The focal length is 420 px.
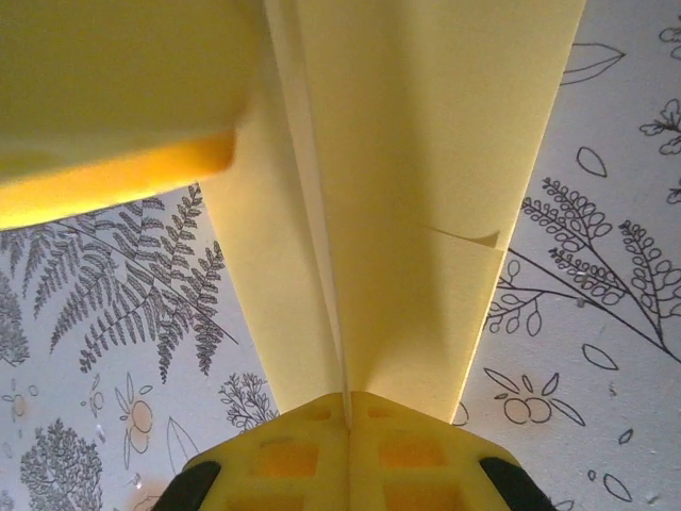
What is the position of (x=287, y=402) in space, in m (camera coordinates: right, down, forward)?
(-0.015, 0.039, 0.111)

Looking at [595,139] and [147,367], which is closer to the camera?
[595,139]

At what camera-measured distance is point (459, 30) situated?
8.8 cm

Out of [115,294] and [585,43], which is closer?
[585,43]

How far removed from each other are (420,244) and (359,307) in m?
0.021

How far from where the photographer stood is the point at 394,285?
0.097 m

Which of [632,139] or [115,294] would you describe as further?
[115,294]

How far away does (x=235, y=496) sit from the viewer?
0.056m

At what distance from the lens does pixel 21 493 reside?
17.3 centimetres

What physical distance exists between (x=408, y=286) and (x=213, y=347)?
0.064 metres

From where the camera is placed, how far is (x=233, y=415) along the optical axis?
0.120m

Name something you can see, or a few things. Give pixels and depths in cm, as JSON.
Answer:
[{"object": "plane", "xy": [415, 192], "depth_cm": 9.4}]

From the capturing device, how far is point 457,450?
0.213 ft

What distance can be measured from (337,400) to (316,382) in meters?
0.023

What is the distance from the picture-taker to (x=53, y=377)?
0.540ft

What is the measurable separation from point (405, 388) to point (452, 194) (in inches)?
1.77

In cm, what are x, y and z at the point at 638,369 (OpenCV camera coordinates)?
(5.4, 2.1, 7.5)

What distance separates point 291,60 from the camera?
10.8cm
